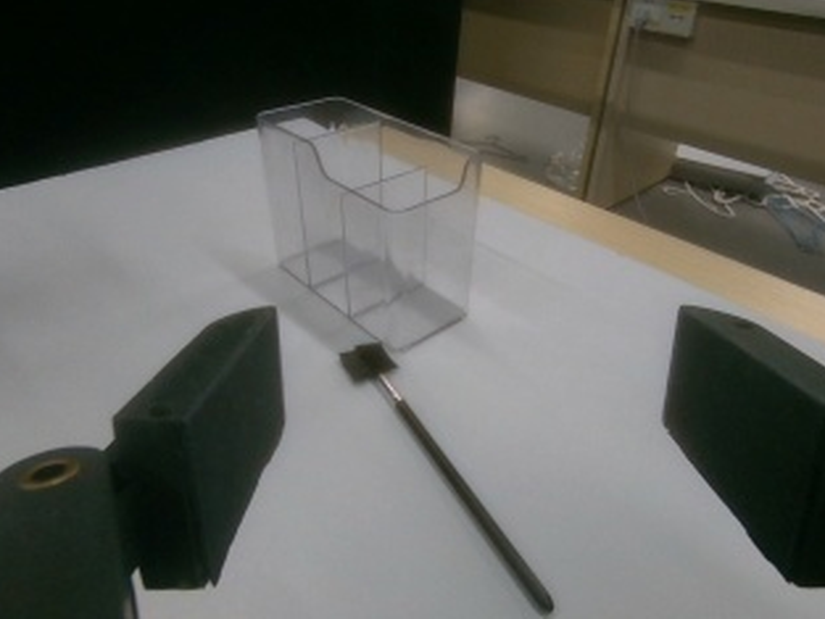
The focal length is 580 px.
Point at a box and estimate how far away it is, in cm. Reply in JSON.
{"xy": [375, 225], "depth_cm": 27.2}
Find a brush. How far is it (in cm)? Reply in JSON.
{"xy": [446, 472], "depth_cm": 24.6}
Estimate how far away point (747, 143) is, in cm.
148.2
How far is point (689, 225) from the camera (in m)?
1.893
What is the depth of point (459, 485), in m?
0.240
